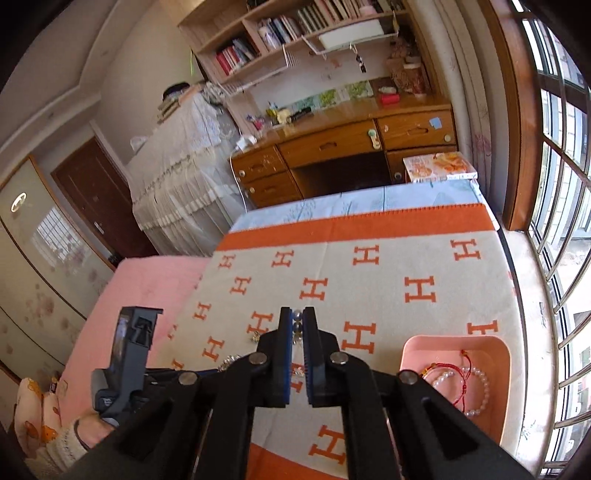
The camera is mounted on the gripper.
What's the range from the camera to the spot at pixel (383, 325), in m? 0.278 metres
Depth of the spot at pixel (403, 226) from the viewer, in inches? 15.0 inches
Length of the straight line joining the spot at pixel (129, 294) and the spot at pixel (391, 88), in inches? 74.5 inches
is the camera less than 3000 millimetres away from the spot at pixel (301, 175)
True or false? true
